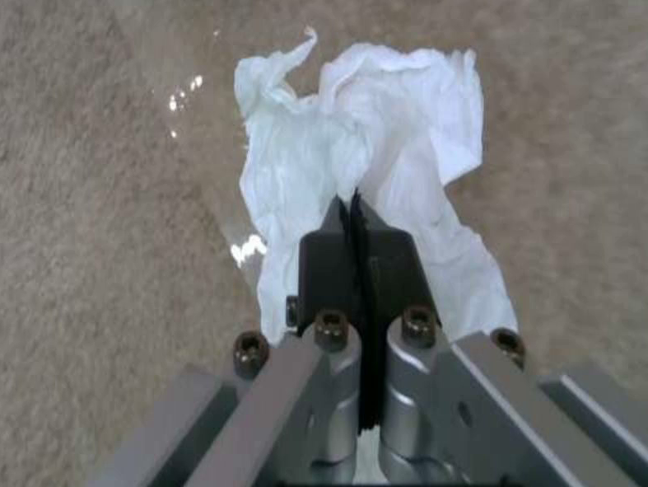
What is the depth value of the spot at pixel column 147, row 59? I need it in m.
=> Maybe 0.199 m.
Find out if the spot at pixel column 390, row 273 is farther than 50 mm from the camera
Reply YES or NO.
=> YES
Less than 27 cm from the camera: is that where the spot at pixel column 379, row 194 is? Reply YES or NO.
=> YES
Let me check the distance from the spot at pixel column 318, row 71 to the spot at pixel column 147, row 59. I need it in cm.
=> I get 8.9 cm.
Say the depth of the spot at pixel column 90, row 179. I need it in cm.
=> About 18.9 cm from the camera.
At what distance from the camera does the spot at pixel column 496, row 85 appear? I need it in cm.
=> It's roughly 18.3 cm from the lens.
